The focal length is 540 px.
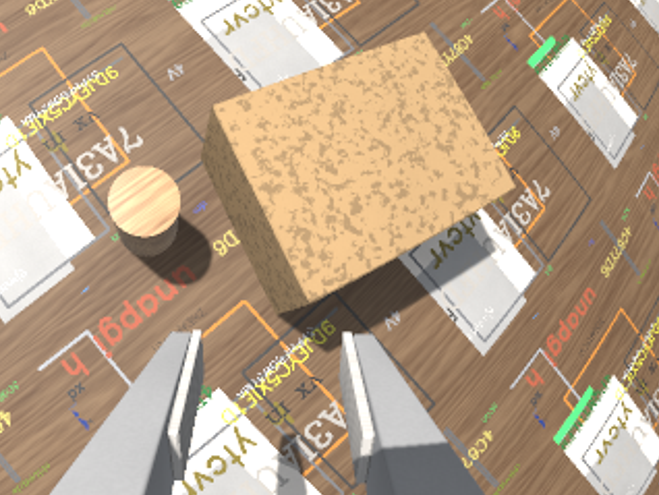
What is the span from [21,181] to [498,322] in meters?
0.270

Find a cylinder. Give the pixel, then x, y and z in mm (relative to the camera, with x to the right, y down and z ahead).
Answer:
(146, 210), at (-74, -14, 212)

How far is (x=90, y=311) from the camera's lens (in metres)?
0.241

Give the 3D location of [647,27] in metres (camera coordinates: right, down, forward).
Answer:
(0.301, -0.187, 0.415)

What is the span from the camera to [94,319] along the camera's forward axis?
9.49 inches

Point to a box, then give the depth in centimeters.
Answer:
(349, 166), 22.3 centimeters

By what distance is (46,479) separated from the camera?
219 mm

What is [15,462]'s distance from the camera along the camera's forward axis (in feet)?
0.709

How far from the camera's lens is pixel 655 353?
340mm

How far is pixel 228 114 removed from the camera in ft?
0.696

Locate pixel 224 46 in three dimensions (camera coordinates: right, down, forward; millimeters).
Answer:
(-58, -113, 287)

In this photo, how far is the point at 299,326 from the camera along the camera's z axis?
27.1cm

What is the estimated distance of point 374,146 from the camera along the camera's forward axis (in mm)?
229
